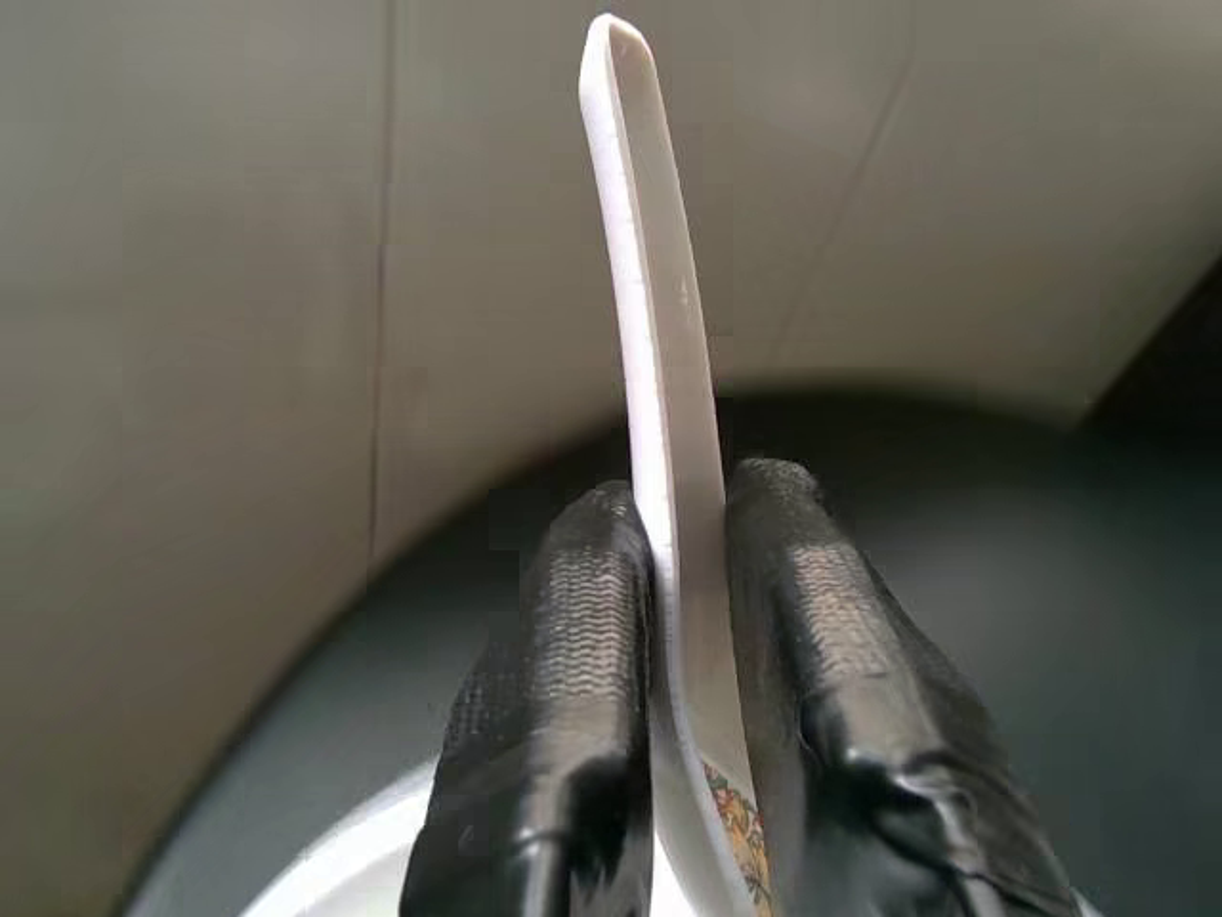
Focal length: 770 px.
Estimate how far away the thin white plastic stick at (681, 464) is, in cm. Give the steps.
True size ~ 1.0 cm
Endpoints: (632, 470), (718, 461)
Size in pixels = sqrt((718 - 632)**2 + (470 - 461)**2) = 86 px
Distance from the camera = focal length * true size / size in pixels = 770 * 1.0 / 86 = 9.0 cm
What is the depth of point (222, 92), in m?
0.203
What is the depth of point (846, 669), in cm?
5.9
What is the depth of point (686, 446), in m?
0.090
